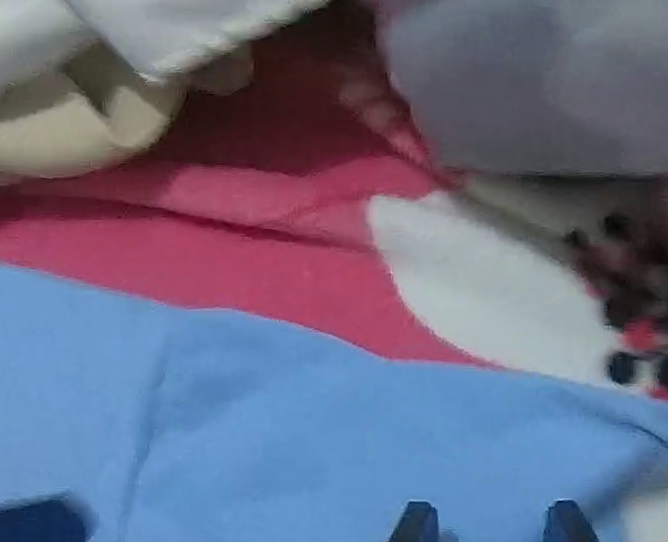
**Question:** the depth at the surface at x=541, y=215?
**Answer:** Looks like 8.4 inches.

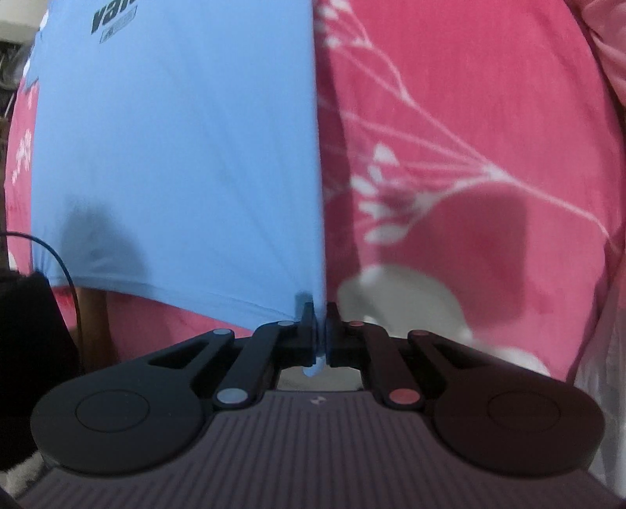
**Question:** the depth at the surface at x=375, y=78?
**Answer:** Looks like 5.5 inches.

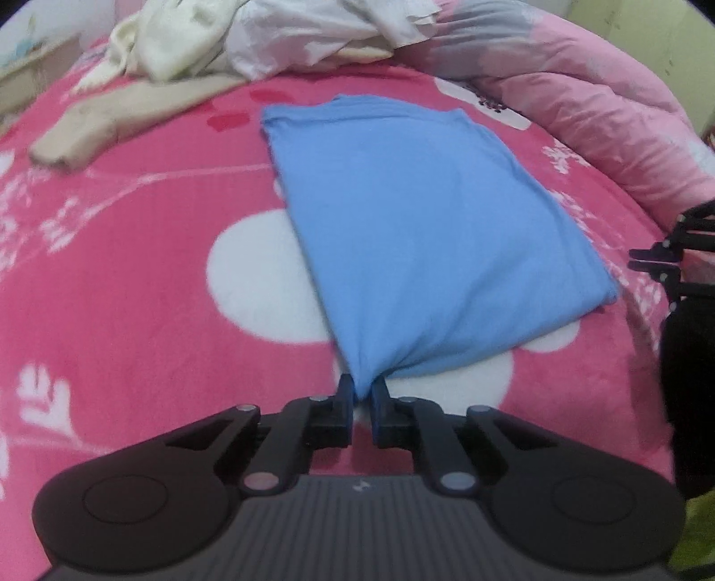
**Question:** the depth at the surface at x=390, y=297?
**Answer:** Looks like 7.1 inches.

